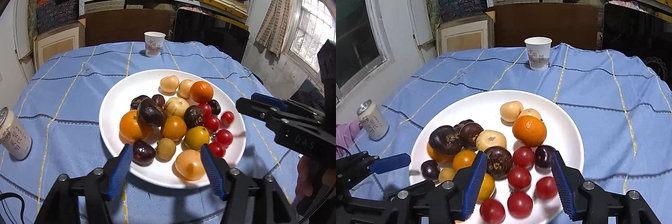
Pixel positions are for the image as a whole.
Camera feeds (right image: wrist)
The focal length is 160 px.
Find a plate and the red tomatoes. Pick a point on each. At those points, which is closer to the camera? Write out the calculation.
Plate: pixel (472, 109), depth ≈ 29.6 cm
Red tomatoes: pixel (519, 177), depth ≈ 17.5 cm
Comparison: 17.5 < 29.6
Closer to the camera: red tomatoes
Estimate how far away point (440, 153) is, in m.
0.199
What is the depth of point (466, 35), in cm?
123.3
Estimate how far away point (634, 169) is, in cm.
18.7
